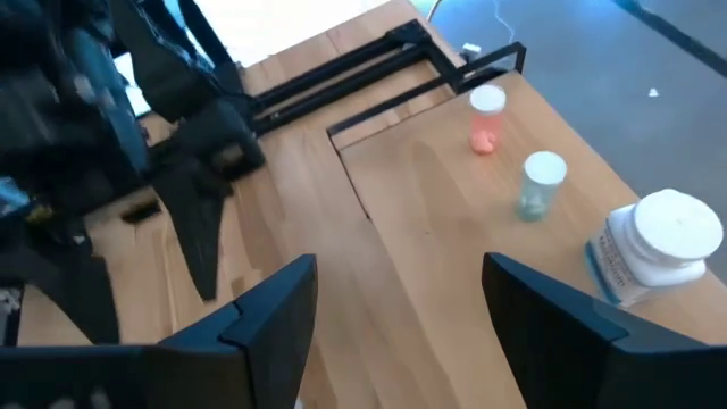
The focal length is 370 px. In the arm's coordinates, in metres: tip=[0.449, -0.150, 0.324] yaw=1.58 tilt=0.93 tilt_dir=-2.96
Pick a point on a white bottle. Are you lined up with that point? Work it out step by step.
White bottle: pixel (654, 242)
Spot straight below the gripper: (441, 363)
Error right in the picture ≈ 0.117 m
Error up in the picture ≈ 0.042 m
Picture right, in the arm's axes = (cos(yaw), sin(yaw)) = (cos(1.58), sin(1.58)) = (-0.009, 1.000)
Picture up, in the arm's axes = (-sin(yaw), cos(yaw)) = (-1.000, -0.009)
Move = error right * picture right + error up * picture up = 0.117 * (-0.009, 1.000) + 0.042 * (-1.000, -0.009) = (-0.043, 0.117) m
Goal = tip + move = (0.449, -0.150) + (-0.043, 0.117) = (0.406, -0.033) m
Length of the move = sqrt((-0.043)^2 + 0.117^2) = 0.125 m
Lined up (within 0.02 m)? 0.125 >= 0.02, so no
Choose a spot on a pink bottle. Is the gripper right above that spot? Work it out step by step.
Pink bottle: pixel (489, 98)
Spot straight below the gripper: (441, 363)
Error right in the picture ≈ 0.057 m
Error up in the picture ≈ 0.177 m
Picture right, in the arm's axes = (cos(yaw), sin(yaw)) = (cos(1.58), sin(1.58)) = (-0.009, 1.000)
Picture up, in the arm's axes = (-sin(yaw), cos(yaw)) = (-1.000, -0.009)
Move = error right * picture right + error up * picture up = 0.057 * (-0.009, 1.000) + 0.177 * (-1.000, -0.009) = (-0.178, 0.055) m
Goal = tip + move = (0.449, -0.150) + (-0.178, 0.055) = (0.271, -0.095) m
Length of the move = sqrt((-0.178)^2 + 0.055^2) = 0.186 m
Lined up (within 0.02 m)? 0.186 >= 0.02, so no
